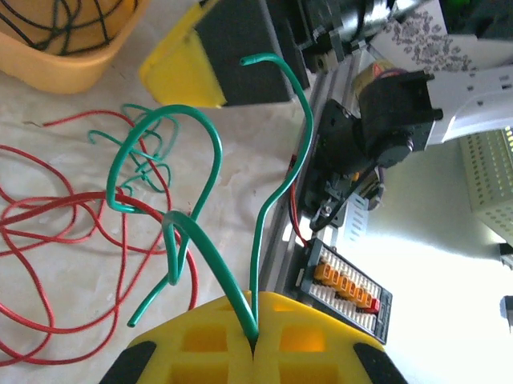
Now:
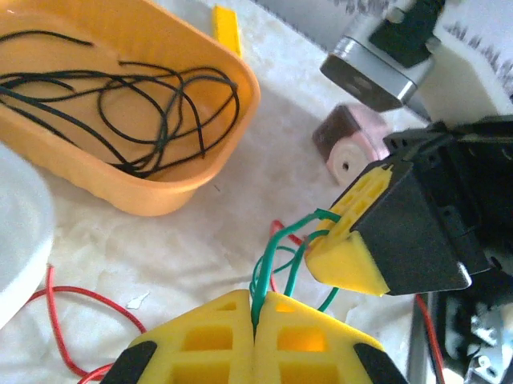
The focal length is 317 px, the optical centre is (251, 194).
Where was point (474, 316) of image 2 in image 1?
[329, 181]
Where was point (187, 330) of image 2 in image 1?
on the gripper
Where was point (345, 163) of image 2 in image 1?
hidden
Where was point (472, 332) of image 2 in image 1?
[325, 190]
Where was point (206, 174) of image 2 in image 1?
[103, 54]
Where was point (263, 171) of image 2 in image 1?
hidden
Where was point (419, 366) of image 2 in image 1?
[283, 212]
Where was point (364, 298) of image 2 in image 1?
[247, 166]
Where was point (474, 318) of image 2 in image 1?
[328, 182]
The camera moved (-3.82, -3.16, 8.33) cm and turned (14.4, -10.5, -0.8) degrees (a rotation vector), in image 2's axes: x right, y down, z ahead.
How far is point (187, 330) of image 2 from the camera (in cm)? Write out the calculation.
In image 1: it moves with the camera, so can't triangulate
Depth ~ 7.0 cm
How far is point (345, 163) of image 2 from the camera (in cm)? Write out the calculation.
In image 1: hidden, so can't triangulate
Depth ~ 32.4 cm
